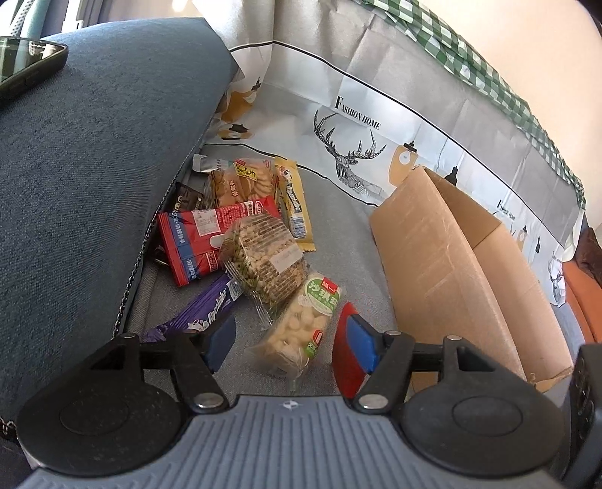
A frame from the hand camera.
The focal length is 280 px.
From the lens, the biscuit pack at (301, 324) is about 9 in away.
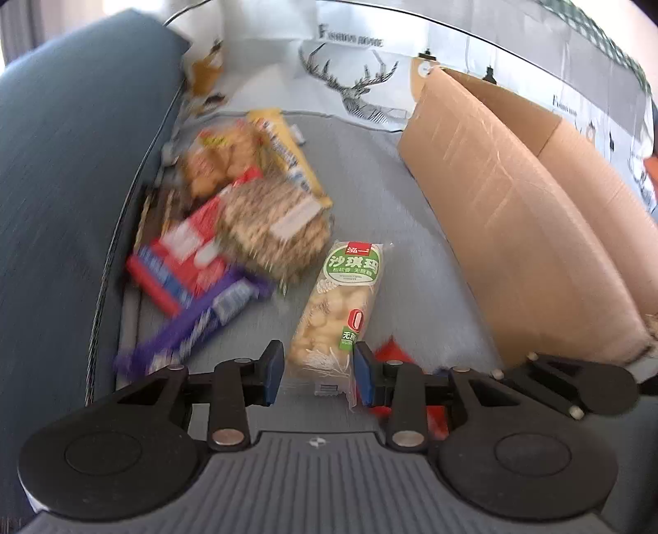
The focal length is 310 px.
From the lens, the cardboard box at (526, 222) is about 7 in away.
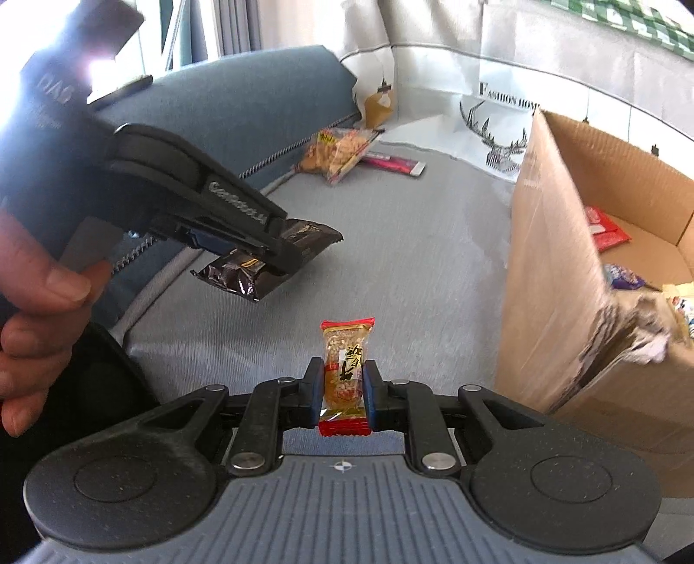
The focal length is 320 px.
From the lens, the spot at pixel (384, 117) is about 22 in away.
